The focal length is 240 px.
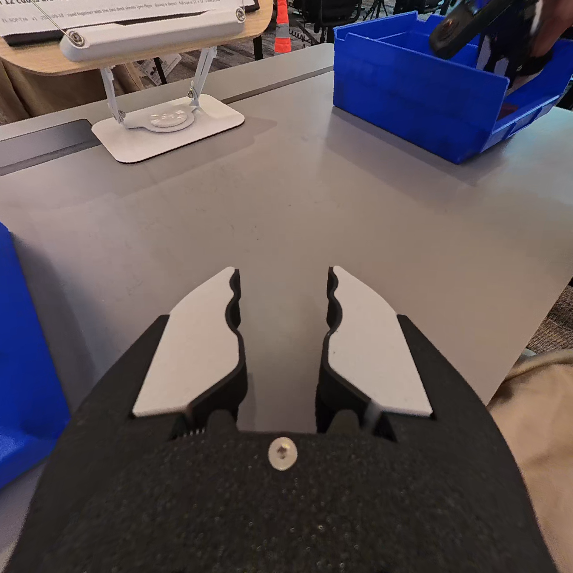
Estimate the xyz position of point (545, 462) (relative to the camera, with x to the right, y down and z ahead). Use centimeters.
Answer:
(23.7, 16.1, 22.0)

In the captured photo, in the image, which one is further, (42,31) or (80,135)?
(80,135)

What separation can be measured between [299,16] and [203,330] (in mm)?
5002

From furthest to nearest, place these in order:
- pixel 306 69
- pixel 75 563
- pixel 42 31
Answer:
pixel 306 69
pixel 42 31
pixel 75 563

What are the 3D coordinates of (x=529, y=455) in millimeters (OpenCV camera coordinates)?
(227, 157, 224)

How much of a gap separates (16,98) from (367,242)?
165.9 centimetres

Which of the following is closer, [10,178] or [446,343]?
[446,343]

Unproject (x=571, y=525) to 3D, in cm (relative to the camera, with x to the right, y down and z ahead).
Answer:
(22.1, 18.6, 18.7)

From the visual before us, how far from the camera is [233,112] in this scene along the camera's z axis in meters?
0.441

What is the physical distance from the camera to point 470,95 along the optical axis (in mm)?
285

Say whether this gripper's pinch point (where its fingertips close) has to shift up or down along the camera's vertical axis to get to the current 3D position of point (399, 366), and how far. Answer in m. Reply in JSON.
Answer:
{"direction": "down", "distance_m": 0.033}

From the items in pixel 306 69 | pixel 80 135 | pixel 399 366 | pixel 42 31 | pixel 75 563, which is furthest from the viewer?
pixel 306 69

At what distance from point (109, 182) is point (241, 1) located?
292 millimetres

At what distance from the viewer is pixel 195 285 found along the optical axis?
236 mm

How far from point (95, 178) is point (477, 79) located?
1.621 ft

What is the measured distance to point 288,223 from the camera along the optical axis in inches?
11.15

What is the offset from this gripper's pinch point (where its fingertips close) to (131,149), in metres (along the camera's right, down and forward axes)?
(-0.237, -0.201, 0.226)

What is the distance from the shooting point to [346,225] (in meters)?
0.281

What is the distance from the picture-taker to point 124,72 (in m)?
1.239

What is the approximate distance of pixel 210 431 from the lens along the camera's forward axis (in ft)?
0.182

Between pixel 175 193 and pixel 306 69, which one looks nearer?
pixel 175 193

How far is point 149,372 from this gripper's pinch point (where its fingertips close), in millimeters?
90

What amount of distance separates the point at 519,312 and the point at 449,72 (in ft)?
0.956

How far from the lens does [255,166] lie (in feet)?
1.149

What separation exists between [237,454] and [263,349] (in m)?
0.152

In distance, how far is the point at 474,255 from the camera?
25.5 centimetres

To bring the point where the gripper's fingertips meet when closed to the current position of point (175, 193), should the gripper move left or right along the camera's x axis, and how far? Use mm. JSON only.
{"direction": "left", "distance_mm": 144}
